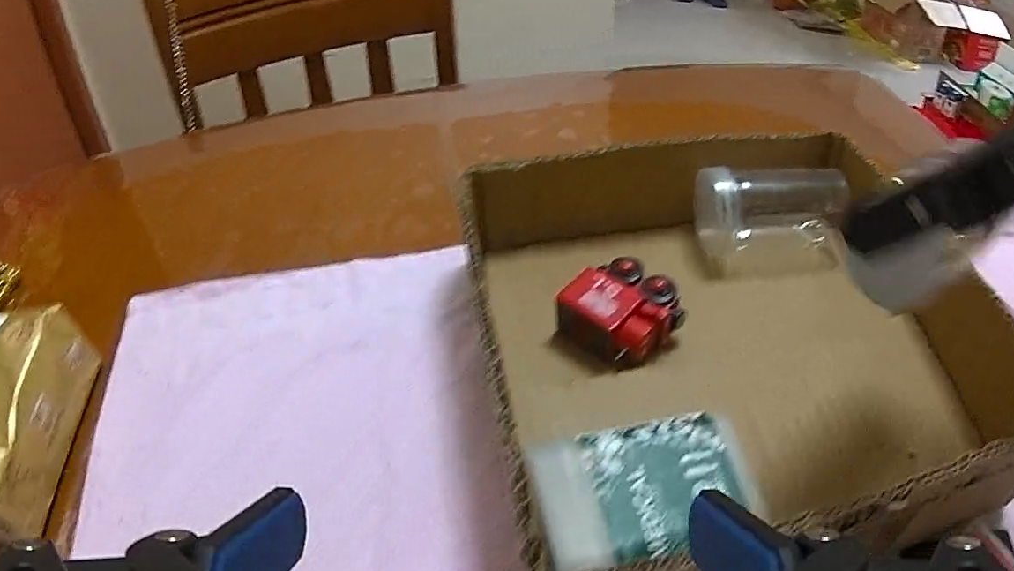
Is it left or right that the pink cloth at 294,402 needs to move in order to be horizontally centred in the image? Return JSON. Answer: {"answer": "right"}
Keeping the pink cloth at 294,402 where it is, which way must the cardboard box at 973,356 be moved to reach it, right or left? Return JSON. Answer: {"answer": "left"}
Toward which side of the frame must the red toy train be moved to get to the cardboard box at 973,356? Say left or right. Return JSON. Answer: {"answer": "right"}
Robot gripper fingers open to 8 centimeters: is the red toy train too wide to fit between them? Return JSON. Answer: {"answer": false}
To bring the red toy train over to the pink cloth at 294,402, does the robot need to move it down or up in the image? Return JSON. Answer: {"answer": "down"}
